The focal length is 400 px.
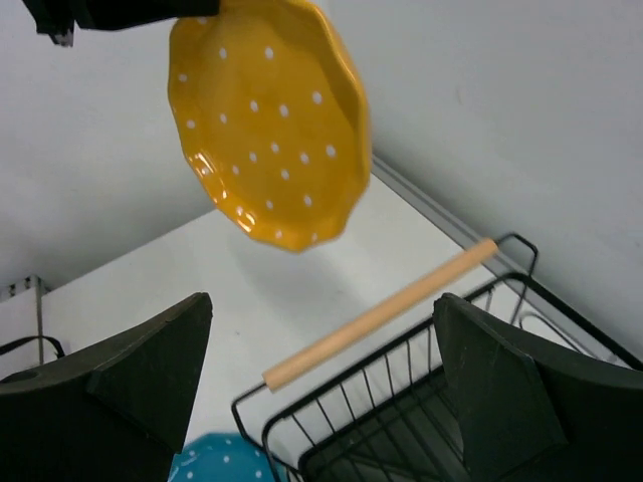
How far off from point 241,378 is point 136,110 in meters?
0.534

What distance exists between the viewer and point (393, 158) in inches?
34.20

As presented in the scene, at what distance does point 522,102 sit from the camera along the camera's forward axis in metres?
0.519

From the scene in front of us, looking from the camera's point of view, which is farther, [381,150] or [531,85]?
[381,150]

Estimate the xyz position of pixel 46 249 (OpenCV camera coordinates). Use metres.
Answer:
(-0.578, 0.007, 0.801)

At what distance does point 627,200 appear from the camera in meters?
0.456

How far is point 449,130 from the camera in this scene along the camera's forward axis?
2.194ft

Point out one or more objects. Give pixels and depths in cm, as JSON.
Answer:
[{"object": "teal blue plate", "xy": [216, 462], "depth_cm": 49.7}, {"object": "rack", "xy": [402, 422], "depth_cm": 47.9}]

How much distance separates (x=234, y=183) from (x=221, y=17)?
0.129 m

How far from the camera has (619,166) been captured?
0.446 m

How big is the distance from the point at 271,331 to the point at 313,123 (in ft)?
1.389

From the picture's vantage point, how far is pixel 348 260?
69.0cm

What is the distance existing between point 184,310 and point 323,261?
57.7cm

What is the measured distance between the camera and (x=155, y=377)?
0.100m

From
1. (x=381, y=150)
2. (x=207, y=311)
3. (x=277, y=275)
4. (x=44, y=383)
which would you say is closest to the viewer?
(x=44, y=383)

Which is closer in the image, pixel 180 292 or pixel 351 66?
pixel 351 66

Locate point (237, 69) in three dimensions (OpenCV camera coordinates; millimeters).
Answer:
(-66, -127, 284)

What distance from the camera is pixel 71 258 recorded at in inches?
33.00
